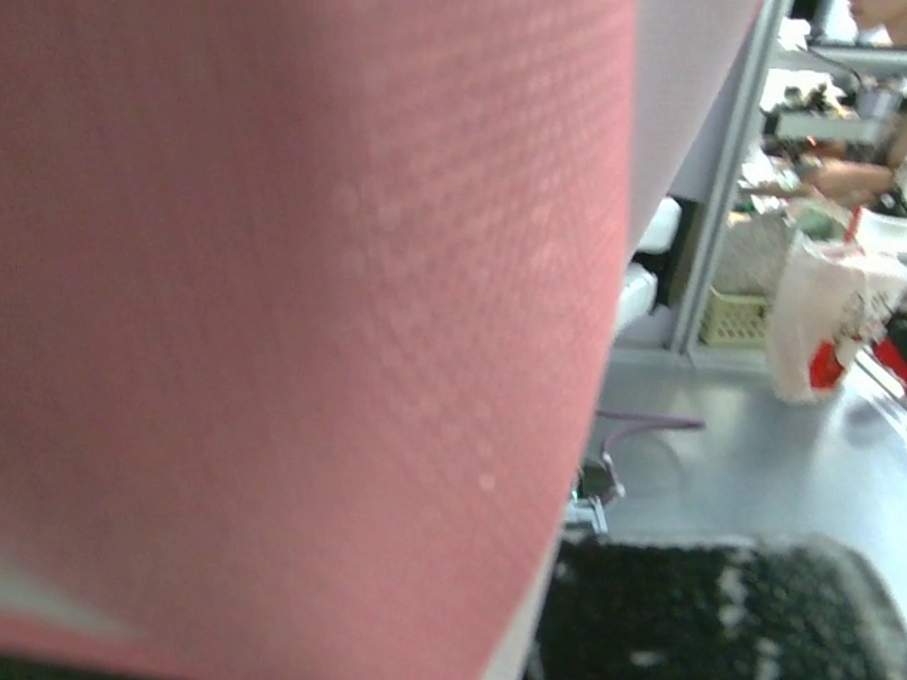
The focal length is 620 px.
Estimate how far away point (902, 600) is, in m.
0.519
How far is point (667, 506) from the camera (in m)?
0.605
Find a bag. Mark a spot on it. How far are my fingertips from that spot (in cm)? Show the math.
Where the fingertips would meet: pixel (403, 417), depth ≈ 14.9 cm
Bag: pixel (844, 285), depth ≈ 66.3 cm
Forward = object depth − fingertip depth = 66.3 − 14.9 = 51.4 cm
Right of the fingertips ≈ 47.1 cm
Down from the fingertips ≈ -8.2 cm
Distance = √(forward² + right² + down²) = √(51.4² + 47.1² + (-8.2)²) = 70.2 cm
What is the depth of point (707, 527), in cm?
58.2
